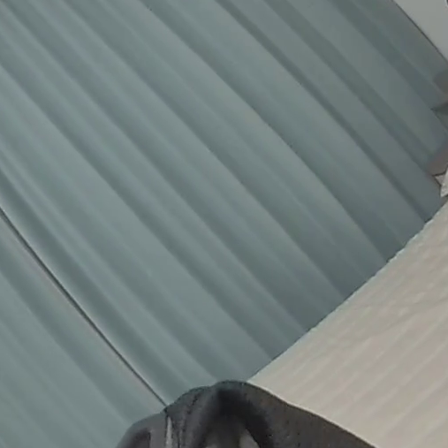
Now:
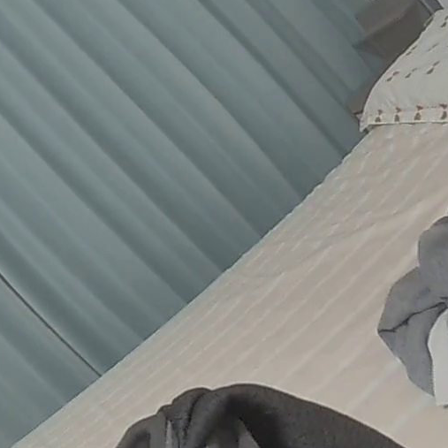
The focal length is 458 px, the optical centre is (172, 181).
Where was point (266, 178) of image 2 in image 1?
[349, 239]
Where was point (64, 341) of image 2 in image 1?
[150, 388]
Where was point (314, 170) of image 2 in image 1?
[395, 233]
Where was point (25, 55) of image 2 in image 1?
[120, 117]
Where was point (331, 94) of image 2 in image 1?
[412, 157]
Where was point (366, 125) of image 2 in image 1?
[447, 192]
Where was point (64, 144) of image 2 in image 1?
[157, 202]
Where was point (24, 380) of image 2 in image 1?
[107, 423]
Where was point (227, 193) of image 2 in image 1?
[310, 252]
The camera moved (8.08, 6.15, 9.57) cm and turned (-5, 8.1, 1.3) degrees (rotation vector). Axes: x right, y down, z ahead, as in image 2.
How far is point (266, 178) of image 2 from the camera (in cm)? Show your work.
In image 1: (349, 239)
Lens distortion: too large to triangulate
Estimated depth ~ 158.5 cm
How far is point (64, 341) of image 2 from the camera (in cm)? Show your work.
In image 1: (150, 388)
Lens distortion: too large to triangulate
Estimated depth ~ 159.2 cm
